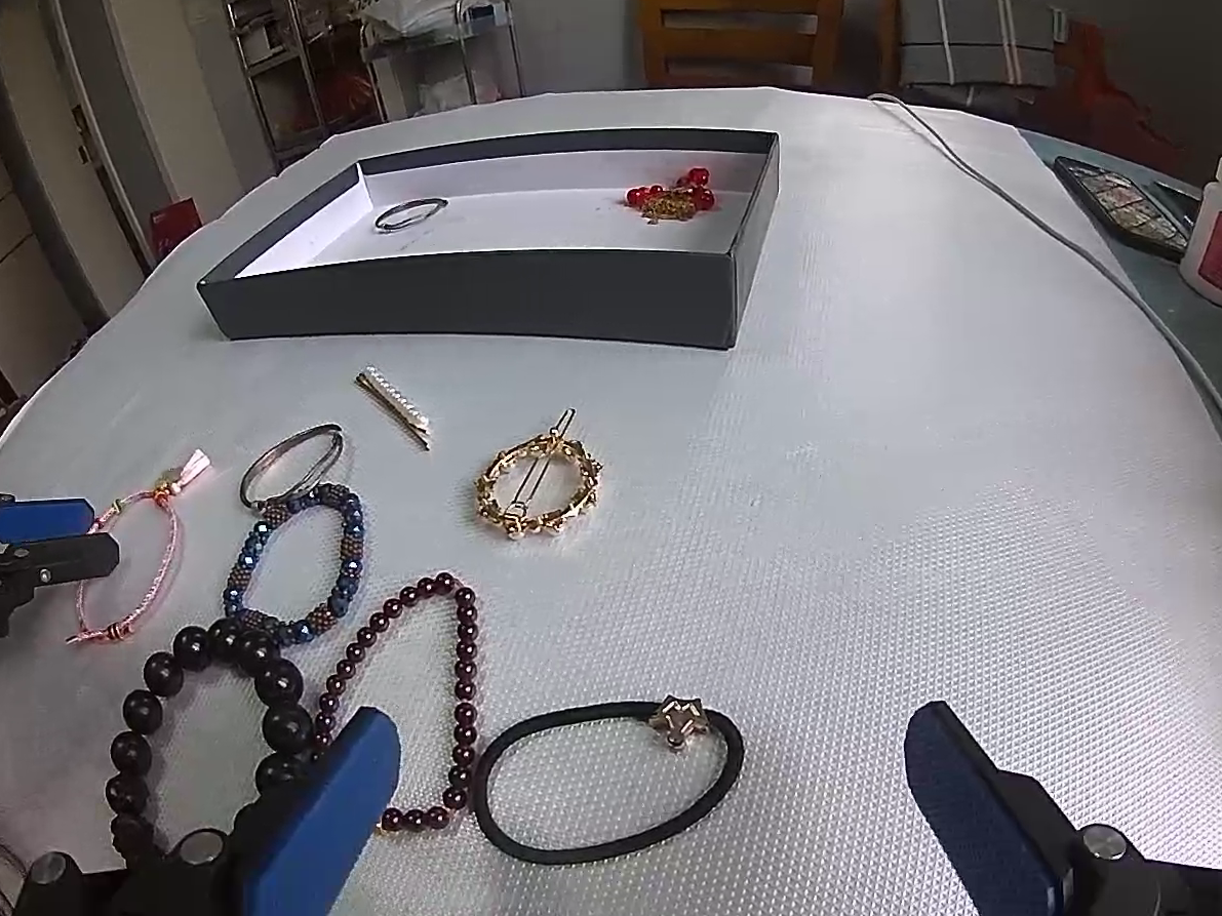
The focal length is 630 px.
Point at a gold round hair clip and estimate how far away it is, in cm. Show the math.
Location: (553, 443)
Edge pixels: (485, 519), (589, 454)
Apparent size = sqrt((589 - 485)^2 + (519 - 454)^2) = 123 px
Real size ≈ 3.9 cm
Depth = focal length * real size / apparent size = 630 * 3.9 / 123 = 20.0 cm
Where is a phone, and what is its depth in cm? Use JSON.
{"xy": [1112, 198], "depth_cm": 32.6}
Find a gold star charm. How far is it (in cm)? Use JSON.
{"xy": [679, 717], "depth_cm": 14.3}
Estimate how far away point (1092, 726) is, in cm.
13.1
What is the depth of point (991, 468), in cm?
18.8
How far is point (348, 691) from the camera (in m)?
0.160
